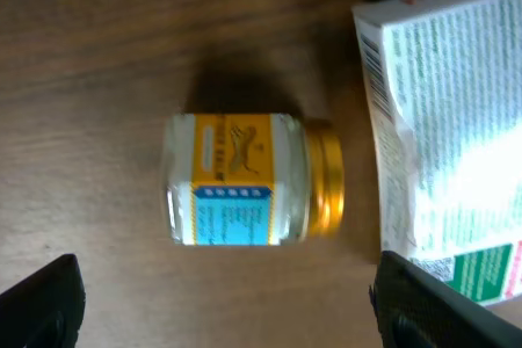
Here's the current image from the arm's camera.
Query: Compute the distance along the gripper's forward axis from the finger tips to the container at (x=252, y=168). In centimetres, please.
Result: 1.9 cm
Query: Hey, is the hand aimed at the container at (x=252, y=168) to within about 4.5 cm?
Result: yes
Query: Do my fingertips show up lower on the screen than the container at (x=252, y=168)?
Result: yes
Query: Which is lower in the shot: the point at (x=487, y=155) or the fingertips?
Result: the fingertips
